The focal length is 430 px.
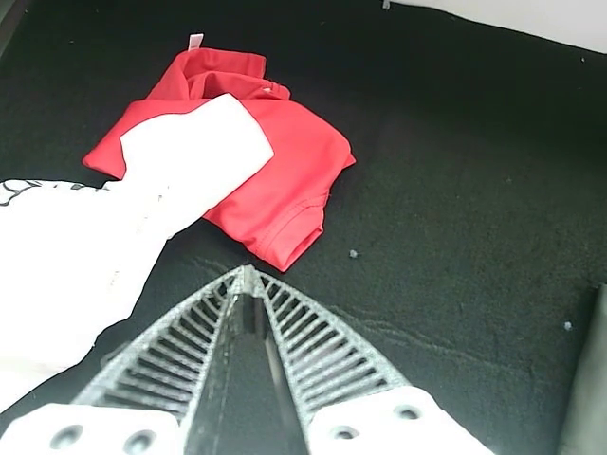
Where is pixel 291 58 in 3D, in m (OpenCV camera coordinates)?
(-0.001, -0.178, 0.471)

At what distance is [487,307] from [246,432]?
0.212 m

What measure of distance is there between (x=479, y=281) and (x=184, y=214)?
0.245 m

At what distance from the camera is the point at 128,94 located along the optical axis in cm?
52.1

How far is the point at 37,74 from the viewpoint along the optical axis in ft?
1.931

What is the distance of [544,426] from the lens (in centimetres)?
28.9

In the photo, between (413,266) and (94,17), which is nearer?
(413,266)

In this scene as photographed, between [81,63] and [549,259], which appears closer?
[549,259]

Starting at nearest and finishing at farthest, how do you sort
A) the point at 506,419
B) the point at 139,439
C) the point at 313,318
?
the point at 139,439 < the point at 313,318 < the point at 506,419

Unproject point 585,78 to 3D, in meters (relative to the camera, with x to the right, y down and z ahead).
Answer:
(0.247, -0.121, 0.363)

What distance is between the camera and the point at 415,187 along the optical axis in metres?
0.376

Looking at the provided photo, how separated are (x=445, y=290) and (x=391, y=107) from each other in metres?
0.180

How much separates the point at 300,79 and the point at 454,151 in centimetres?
17.9

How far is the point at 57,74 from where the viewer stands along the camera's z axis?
0.576m

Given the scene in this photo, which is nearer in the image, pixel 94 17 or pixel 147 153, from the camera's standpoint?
pixel 147 153

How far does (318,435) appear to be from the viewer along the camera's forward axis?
0.075 m

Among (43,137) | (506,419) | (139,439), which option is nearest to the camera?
(139,439)

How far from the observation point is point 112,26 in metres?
0.578

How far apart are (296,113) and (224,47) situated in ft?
0.574

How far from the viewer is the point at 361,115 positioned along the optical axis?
419 millimetres

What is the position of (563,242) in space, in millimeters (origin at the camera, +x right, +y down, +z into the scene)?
(203, 15, 324)

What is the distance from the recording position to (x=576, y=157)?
0.343 metres

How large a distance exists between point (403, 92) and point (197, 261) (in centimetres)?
25.5
